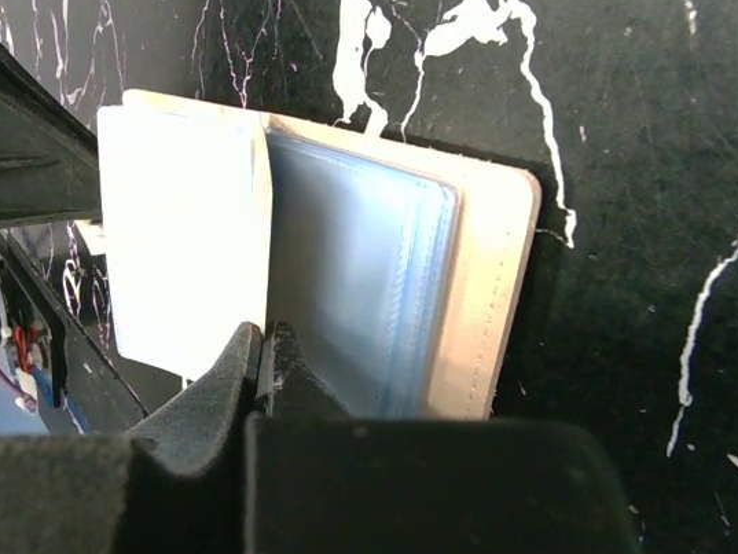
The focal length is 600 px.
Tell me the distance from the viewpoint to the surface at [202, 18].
Approximately 18 centimetres.
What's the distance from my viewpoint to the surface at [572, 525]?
Approximately 3 centimetres.
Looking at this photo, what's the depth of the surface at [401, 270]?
Approximately 13 centimetres.
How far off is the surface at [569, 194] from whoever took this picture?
Approximately 11 centimetres.
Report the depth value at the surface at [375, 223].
Approximately 14 centimetres.
